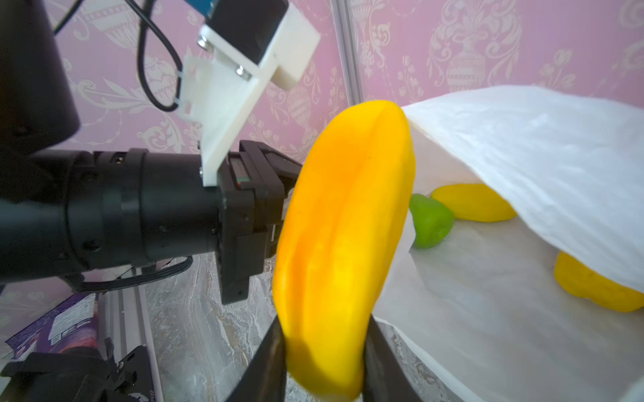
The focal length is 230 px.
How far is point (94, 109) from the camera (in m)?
0.387
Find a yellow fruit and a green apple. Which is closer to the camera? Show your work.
Yellow fruit: at (352, 226), depth ≈ 7.4 cm
Green apple: at (432, 215), depth ≈ 32.7 cm
Depths: 7.4 < 32.7
Closer to the camera: yellow fruit
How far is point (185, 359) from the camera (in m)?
0.328
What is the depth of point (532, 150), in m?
0.062
